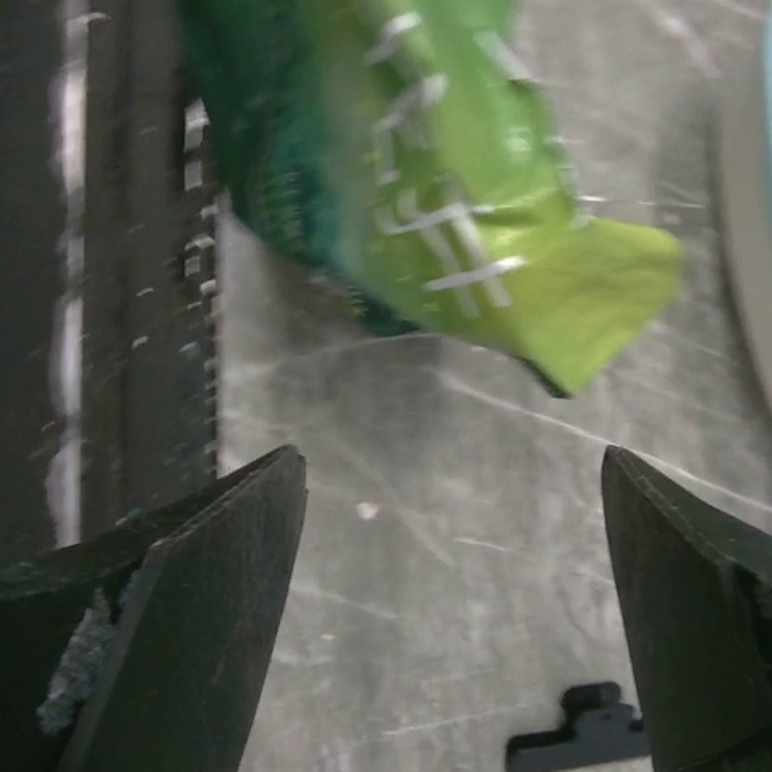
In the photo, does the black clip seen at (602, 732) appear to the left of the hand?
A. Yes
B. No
B
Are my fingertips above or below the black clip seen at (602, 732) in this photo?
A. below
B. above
B
